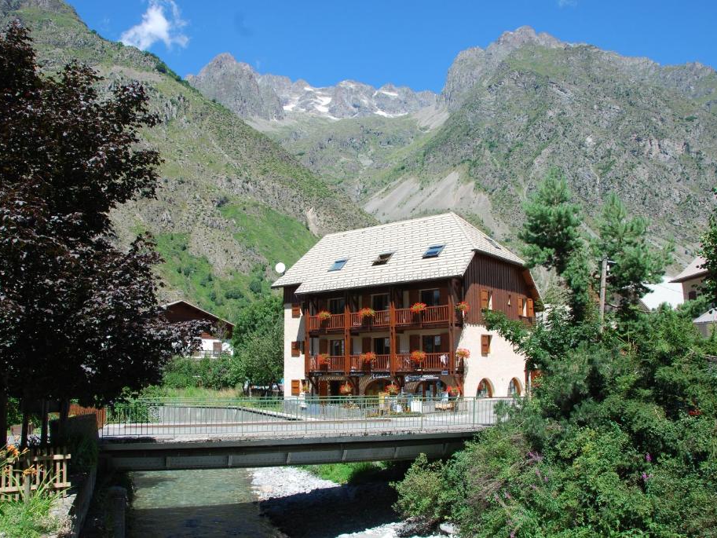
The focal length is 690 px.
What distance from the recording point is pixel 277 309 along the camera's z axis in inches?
2557

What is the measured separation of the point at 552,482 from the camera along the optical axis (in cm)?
2007

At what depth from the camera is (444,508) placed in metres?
23.8

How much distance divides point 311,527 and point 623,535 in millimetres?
11888

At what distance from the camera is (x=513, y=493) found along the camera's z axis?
2104 cm

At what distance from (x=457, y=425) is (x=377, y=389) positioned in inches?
652

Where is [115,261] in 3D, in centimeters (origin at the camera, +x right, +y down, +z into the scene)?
(-539, -16, 1528)

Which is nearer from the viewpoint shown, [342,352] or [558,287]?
[558,287]

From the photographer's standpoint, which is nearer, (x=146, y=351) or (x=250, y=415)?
(x=146, y=351)

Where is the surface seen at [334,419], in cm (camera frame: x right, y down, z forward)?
(-92, 571, 2613)

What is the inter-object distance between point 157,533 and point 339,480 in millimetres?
10404

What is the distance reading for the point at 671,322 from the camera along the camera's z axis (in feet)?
70.9

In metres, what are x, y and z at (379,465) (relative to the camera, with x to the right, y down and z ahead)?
(0.94, 8.72, 30.65)

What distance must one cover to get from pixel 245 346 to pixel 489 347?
84.3 ft

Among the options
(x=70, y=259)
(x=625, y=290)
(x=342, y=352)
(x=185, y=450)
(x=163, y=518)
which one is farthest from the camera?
(x=342, y=352)

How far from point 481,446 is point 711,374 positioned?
766cm

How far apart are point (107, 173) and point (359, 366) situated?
28.2 meters

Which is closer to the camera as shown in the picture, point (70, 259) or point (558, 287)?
point (70, 259)

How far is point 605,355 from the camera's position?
2280 centimetres

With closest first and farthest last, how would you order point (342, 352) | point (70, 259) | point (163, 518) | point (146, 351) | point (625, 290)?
point (70, 259) < point (146, 351) < point (163, 518) < point (625, 290) < point (342, 352)

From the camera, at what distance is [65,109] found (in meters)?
15.2

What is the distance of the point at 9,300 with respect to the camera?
12535 mm

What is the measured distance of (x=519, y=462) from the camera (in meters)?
21.8
